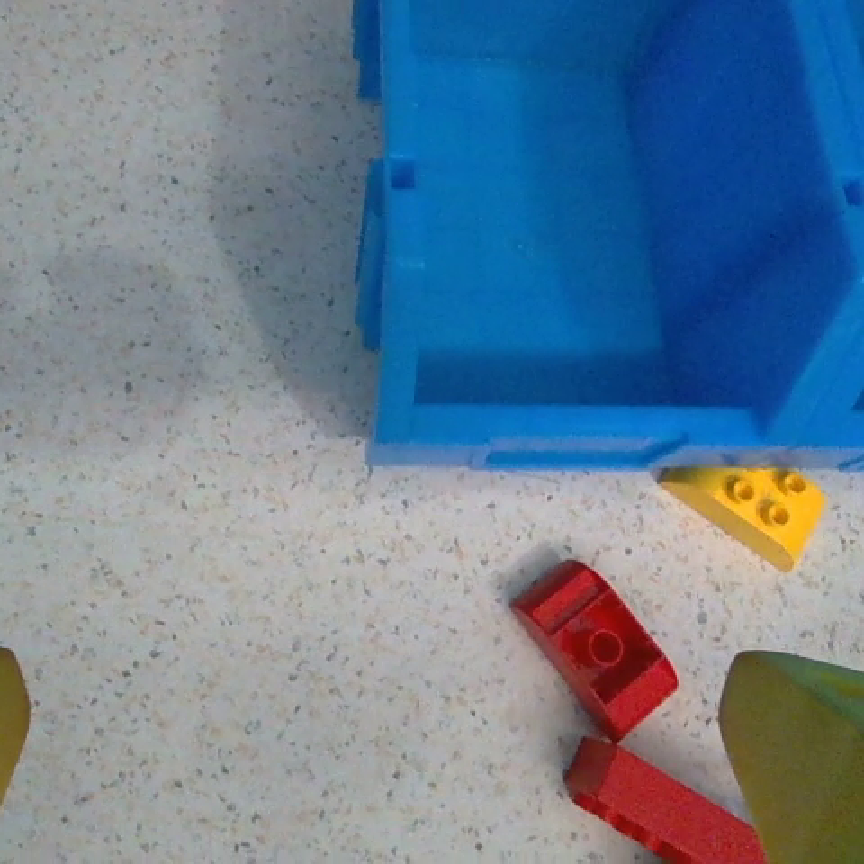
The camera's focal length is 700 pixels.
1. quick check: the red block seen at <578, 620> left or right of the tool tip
right
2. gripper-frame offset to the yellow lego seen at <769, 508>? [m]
0.159 m right; 0.081 m down; 0.168 m forward
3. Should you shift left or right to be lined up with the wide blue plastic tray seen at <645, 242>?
right
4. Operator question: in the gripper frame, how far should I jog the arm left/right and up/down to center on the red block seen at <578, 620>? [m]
0.079 m right; 0.112 m down
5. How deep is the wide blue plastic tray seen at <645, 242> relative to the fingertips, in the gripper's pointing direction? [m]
0.276 m
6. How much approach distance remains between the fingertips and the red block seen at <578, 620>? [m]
0.138 m
